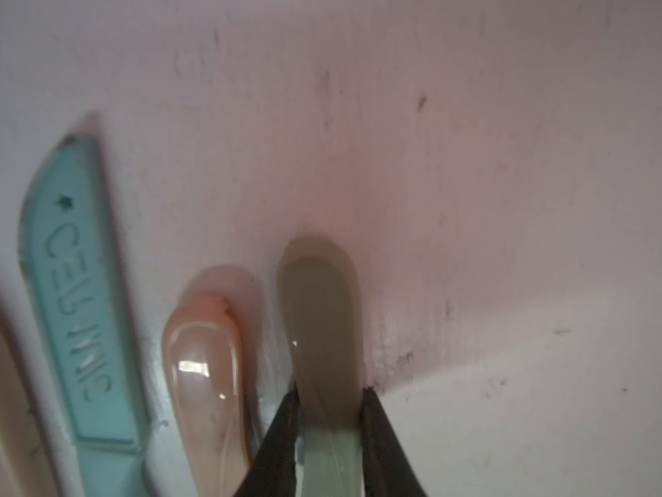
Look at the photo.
### Estimate depth: the olive-green fruit knife at x=320, y=310. In mm, please. Reply in plain English.
Maybe 79 millimetres.

### Along the viewing direction, how far away is pixel x=77, y=232? In mm, please. Reply in plain English.
About 70 millimetres.

### What is the depth value of pixel x=244, y=153? In mm, please. Reply in plain English.
That's 74 millimetres.

### Work out how far pixel x=315, y=374 is from the camera's viewpoint. In mm, please. Reply in plain English.
84 millimetres from the camera.

### which is deeper pixel x=40, y=172 or pixel x=564, y=308
Reply in plain English.
Pixel x=564, y=308 is more distant.

### distance camera pixel x=153, y=368
In mm, please. Reply in plain English.
Roughly 90 millimetres from the viewpoint.

### Say how far the olive-green fruit knife at x=320, y=310 is from pixel x=93, y=108. In mm, please. Reply in plain English.
73 millimetres or so.

### Straight-line distance, pixel x=77, y=232 to pixel x=244, y=153? In mm, please. Reply in plain English.
~45 millimetres

